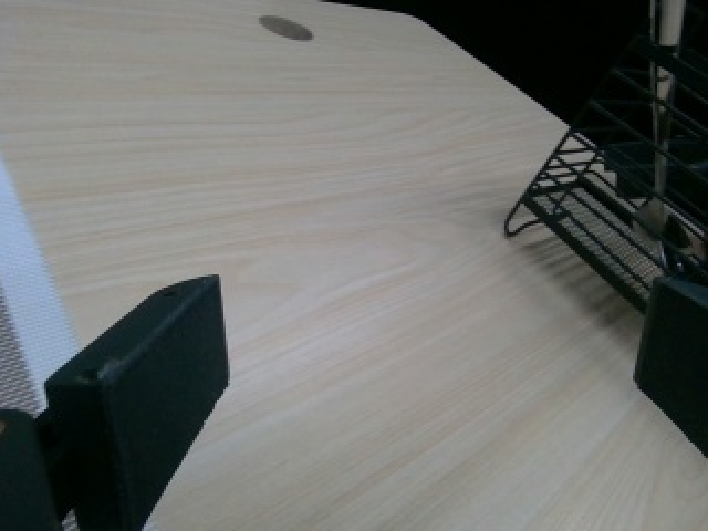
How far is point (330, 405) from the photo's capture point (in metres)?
0.18

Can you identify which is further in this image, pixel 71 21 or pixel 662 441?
pixel 71 21

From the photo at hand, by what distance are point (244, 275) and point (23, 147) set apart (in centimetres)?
12.1

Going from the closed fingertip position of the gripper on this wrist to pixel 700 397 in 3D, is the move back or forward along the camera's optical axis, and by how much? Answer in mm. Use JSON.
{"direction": "back", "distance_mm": 36}

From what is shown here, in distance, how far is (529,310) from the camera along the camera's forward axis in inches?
10.06

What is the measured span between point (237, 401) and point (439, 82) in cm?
39.5

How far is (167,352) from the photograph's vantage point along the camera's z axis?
75 mm

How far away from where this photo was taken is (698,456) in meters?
0.21

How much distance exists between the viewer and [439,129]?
391 millimetres

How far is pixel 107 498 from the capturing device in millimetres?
64

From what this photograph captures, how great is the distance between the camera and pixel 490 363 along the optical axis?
0.22m

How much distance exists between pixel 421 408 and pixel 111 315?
0.399 feet

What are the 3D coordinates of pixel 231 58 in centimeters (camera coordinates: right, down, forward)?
(-9.0, -15.4, 36.3)

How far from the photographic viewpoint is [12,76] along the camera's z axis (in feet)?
0.88

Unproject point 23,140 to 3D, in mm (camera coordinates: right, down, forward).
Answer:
(-153, -58, 234)

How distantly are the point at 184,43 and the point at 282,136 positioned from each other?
0.404 feet

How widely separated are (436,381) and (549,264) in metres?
0.14

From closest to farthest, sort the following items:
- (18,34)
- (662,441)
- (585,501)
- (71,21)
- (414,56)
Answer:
(585,501) < (662,441) < (18,34) < (71,21) < (414,56)

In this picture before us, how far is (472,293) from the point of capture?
25.1 cm

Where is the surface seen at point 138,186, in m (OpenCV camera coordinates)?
(-0.101, -0.037, 0.235)

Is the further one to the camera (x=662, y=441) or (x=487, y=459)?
(x=662, y=441)

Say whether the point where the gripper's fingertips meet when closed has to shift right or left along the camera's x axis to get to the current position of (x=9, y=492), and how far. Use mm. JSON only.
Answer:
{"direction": "left", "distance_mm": 53}

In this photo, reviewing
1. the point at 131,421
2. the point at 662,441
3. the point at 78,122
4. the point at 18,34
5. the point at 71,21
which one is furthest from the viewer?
the point at 71,21

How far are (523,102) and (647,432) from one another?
0.40 meters

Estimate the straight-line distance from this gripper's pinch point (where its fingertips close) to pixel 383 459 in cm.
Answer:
8.5

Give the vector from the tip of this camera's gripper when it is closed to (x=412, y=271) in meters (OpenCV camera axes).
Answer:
(0.013, -0.005, 0.138)

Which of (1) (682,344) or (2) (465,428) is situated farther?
(2) (465,428)
